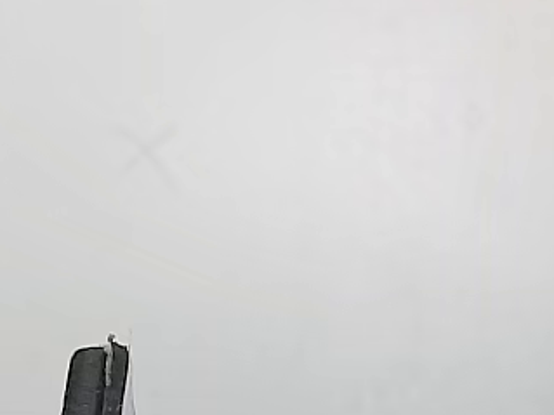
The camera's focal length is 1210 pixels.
[request] From the camera's point of view, is the spot at <459, 68> more than 60 cm away? Format: JSON
[reply] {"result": false}
[request] Quick one: depth of the spot at <28, 346>? Answer in cm. Format: JSON
[reply] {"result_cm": 24.4}
[request] Quick check: how far is the spot at <28, 346> from the spot at <523, 138>? Answer in cm. Format: JSON
[reply] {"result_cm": 12.0}
[request] What's the z-distance of the spot at <200, 344> from the camera? Answer in cm. Format: JSON
[reply] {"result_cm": 24.7}
[request] depth of the spot at <542, 301>
Answer in cm. Format: JSON
[reply] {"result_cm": 25.7}
[request] how far away is the spot at <459, 68> from the spot at <171, 80>
Answer in cm. Format: JSON
[reply] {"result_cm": 6.7}
